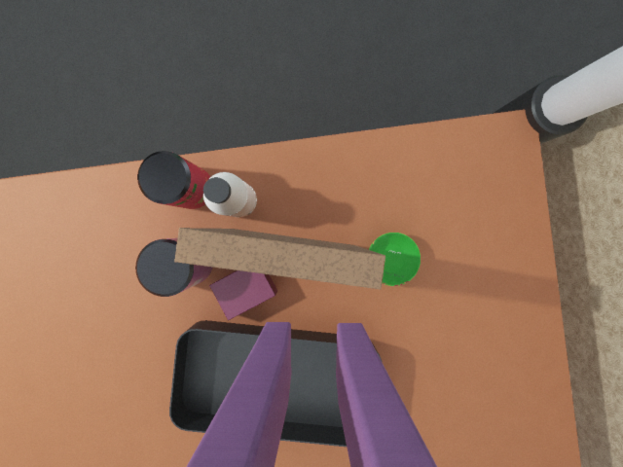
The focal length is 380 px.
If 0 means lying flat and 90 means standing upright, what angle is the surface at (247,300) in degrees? 0 degrees
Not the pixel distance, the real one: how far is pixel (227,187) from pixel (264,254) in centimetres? 13.2 centimetres
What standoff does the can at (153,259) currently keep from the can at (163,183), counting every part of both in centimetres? 4.3 centimetres
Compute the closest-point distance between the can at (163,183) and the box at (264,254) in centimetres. 5.5 centimetres
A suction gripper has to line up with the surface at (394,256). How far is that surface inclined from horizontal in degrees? 0 degrees
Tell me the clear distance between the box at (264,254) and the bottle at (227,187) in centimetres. 1.8 centimetres
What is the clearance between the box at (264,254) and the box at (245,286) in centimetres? 0.8 centimetres
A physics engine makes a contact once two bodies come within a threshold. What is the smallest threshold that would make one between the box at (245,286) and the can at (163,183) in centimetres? 11.2 centimetres
